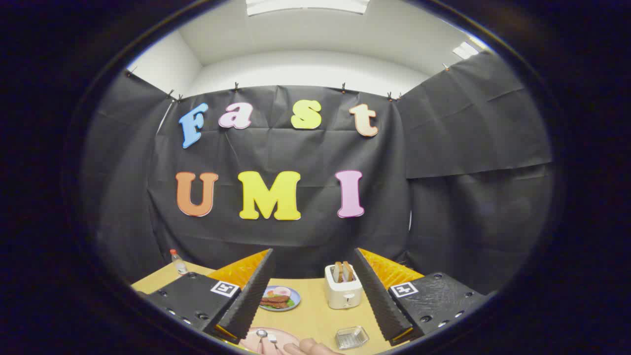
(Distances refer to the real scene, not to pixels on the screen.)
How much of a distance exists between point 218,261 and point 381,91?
72.00 inches

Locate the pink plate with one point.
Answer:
(291, 338)

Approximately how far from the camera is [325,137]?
0.922 metres

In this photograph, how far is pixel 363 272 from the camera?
4.23 inches

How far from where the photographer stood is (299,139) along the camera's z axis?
889 mm

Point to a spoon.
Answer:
(262, 335)

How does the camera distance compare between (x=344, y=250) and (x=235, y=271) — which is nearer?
(x=235, y=271)

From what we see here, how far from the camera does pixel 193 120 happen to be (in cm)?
79.2

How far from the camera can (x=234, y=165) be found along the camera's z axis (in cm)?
80.5

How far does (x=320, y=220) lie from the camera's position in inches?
32.72

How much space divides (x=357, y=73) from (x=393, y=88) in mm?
346

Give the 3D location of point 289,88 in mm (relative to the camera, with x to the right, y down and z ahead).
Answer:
(-220, -752, 939)

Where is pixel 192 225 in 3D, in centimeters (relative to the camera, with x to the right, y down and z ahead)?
(-77.8, 31.3, 68.7)

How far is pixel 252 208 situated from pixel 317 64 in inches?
54.17

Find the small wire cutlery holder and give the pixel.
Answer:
(351, 337)

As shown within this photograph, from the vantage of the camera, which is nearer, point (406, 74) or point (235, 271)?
point (235, 271)

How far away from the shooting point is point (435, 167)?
26.51 inches

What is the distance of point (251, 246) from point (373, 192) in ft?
2.580

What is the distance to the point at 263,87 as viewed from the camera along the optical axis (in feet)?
2.981

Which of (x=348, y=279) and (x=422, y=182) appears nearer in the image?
(x=348, y=279)
